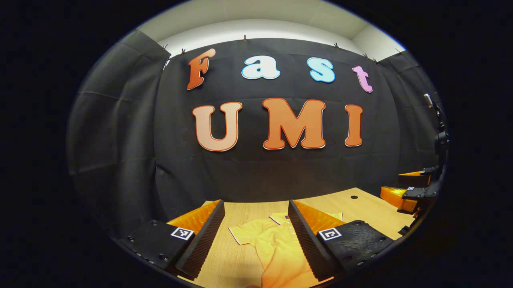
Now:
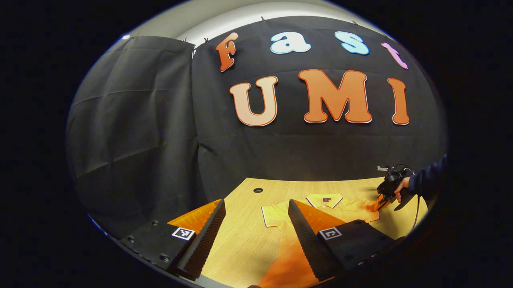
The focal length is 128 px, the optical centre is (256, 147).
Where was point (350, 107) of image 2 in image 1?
[306, 134]
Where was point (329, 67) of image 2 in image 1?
[293, 95]
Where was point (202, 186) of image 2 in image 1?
[161, 208]
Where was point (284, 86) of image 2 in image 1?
[247, 113]
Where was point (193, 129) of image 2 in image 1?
[152, 147]
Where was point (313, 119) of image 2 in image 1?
[271, 146]
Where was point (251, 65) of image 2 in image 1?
[219, 87]
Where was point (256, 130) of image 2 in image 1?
[215, 155]
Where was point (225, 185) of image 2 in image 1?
[184, 208]
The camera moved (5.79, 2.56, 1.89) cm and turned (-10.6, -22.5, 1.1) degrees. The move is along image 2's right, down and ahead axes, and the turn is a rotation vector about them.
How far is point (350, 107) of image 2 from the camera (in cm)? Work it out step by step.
In image 1: (306, 134)
Lens distortion: too large to triangulate
Depth ≈ 50.4 cm
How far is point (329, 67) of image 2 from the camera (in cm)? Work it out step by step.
In image 1: (293, 95)
Lens distortion: too large to triangulate
Depth ≈ 47.8 cm
